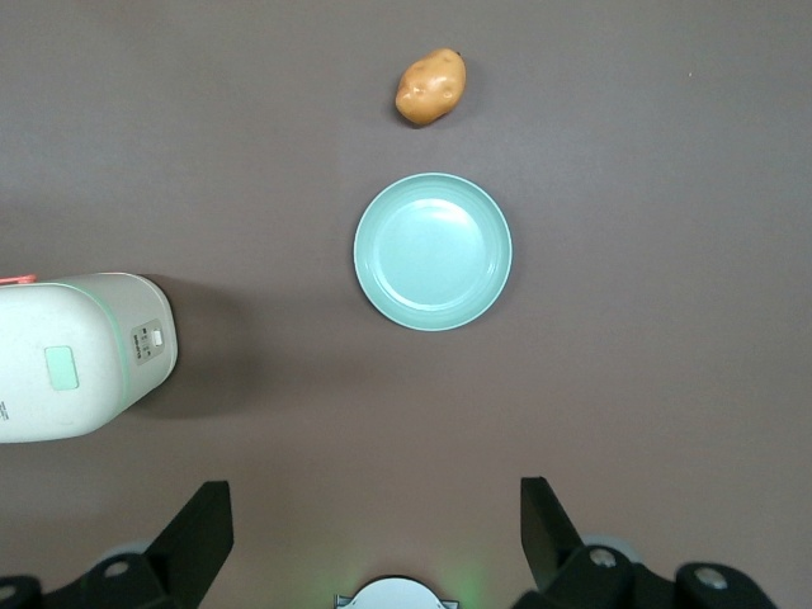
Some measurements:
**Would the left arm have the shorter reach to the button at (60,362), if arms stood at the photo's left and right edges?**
yes

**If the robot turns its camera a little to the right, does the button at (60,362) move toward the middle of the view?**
no

